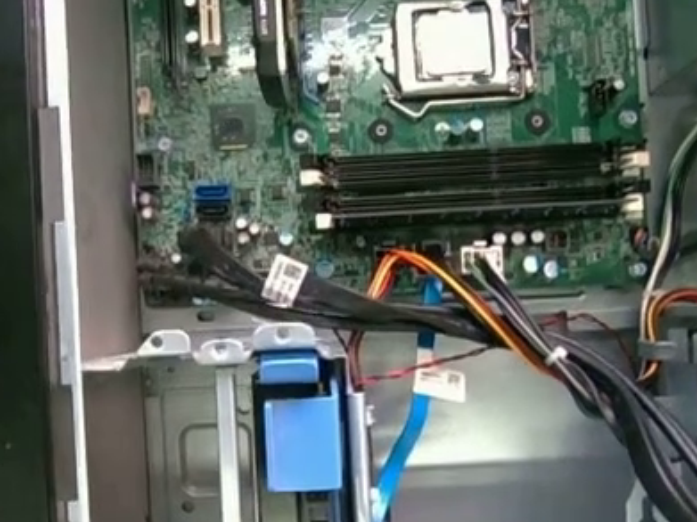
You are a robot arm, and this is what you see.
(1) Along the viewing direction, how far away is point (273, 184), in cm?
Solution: Roughly 34.3 cm.
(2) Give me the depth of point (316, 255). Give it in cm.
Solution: Roughly 33.9 cm.
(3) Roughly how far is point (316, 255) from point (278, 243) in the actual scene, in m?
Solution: Roughly 0.019 m.
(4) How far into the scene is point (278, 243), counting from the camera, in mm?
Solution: Roughly 338 mm.
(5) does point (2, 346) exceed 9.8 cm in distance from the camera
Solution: Yep.
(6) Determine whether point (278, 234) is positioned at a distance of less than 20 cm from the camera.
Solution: Nope.
